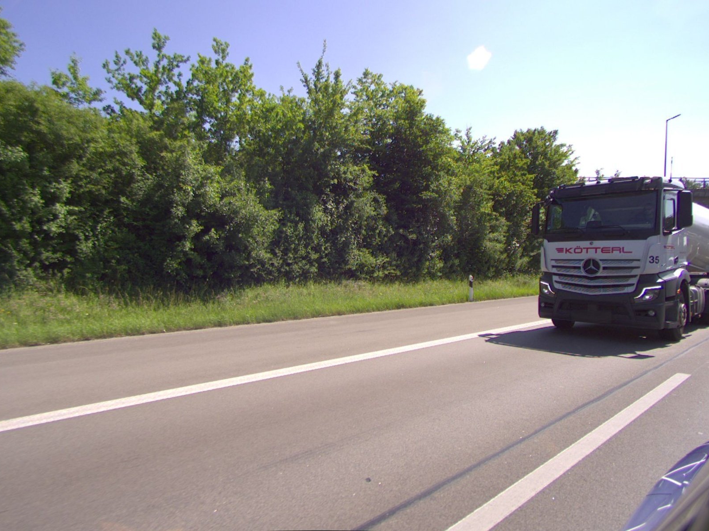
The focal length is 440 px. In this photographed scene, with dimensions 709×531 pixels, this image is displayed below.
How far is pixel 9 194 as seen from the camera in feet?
34.4

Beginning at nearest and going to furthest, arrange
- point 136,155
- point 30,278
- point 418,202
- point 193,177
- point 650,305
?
point 650,305 < point 30,278 < point 136,155 < point 193,177 < point 418,202

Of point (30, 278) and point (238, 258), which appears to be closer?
point (30, 278)

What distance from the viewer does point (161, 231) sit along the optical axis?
42.6 feet

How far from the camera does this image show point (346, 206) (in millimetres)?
18734

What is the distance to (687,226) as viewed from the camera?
9.71 meters

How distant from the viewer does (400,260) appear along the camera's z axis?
67.8 ft

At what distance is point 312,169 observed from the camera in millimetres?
17434

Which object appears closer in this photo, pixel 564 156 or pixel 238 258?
pixel 238 258

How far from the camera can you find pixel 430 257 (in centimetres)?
2266

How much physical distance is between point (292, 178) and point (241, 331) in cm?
904

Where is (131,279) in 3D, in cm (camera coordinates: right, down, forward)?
(-657, 40, 1253)

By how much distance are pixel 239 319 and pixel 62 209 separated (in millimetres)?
5625

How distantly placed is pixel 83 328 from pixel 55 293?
11.2ft

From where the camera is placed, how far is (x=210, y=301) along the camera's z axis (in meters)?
13.1

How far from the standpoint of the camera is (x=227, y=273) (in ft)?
45.8

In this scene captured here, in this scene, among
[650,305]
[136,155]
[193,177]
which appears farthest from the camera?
[193,177]

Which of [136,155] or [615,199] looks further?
[136,155]

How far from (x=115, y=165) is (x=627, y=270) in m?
13.3

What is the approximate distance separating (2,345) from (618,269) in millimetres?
11689

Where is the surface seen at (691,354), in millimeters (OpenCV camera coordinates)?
(5499, 1409, 7654)

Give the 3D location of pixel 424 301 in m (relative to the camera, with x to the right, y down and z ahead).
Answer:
(2.49, 1.24, 16.08)

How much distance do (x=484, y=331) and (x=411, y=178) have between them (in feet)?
50.1
